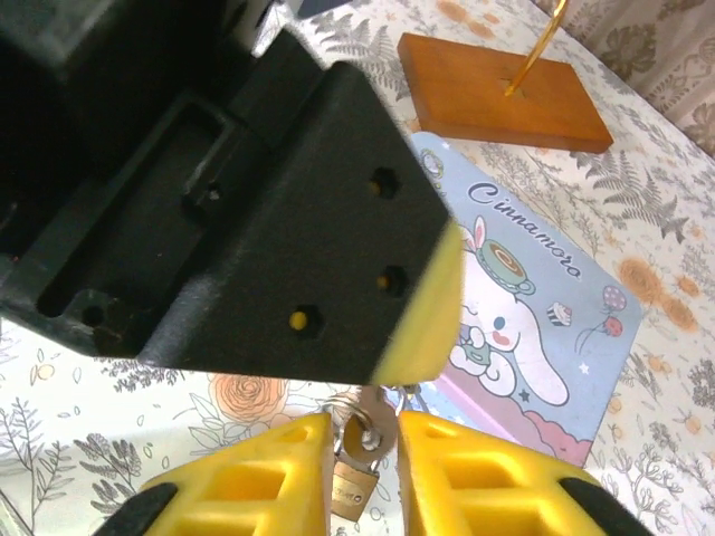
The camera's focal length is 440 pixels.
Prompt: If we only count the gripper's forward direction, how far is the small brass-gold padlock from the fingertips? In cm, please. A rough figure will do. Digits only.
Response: 8

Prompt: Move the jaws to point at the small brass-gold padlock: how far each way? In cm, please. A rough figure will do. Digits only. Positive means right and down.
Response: [0, 11]

